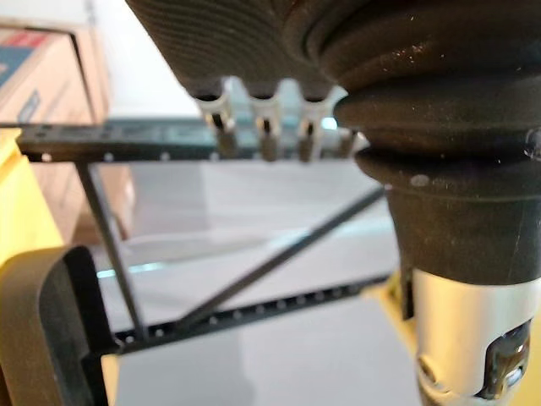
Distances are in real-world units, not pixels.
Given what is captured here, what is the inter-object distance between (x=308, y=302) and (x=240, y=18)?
2.197 feet

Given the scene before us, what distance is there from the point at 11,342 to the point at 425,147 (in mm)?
265

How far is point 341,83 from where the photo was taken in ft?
0.21

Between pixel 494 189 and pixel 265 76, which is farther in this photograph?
pixel 265 76

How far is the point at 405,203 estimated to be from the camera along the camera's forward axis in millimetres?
60

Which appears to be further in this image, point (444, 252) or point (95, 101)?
point (95, 101)

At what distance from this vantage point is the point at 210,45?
0.232 feet

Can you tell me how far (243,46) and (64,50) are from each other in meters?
0.84

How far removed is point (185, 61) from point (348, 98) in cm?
5.0

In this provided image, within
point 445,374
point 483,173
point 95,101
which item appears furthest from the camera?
point 95,101

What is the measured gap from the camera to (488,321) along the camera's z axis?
57mm

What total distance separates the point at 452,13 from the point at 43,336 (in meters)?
0.27

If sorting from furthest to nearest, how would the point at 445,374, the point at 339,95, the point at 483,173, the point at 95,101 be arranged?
the point at 95,101 → the point at 339,95 → the point at 445,374 → the point at 483,173

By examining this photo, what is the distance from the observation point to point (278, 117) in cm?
13.0

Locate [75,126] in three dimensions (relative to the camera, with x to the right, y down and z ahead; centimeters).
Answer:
(-23.9, -9.8, 30.2)

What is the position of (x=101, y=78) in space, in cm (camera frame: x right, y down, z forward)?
(-57.4, -42.7, 83.3)

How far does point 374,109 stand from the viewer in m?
0.06

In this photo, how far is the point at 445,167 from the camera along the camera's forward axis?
48mm

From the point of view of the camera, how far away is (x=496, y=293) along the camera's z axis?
0.05m

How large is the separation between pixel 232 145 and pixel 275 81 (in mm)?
75

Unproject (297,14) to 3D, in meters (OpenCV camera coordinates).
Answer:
(0.004, -0.042, 0.056)

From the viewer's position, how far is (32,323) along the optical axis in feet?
0.58

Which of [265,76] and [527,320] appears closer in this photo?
[527,320]
